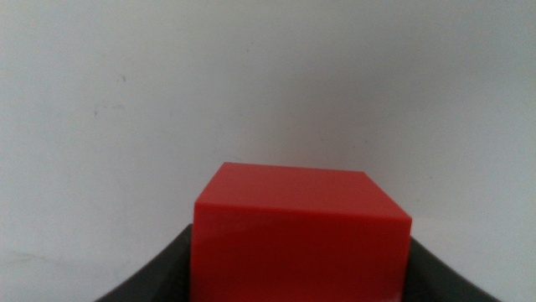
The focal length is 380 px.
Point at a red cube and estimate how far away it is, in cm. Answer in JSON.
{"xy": [300, 235], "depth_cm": 9.5}
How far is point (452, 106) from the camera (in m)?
0.153
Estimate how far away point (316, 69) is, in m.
0.155
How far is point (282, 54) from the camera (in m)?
0.155
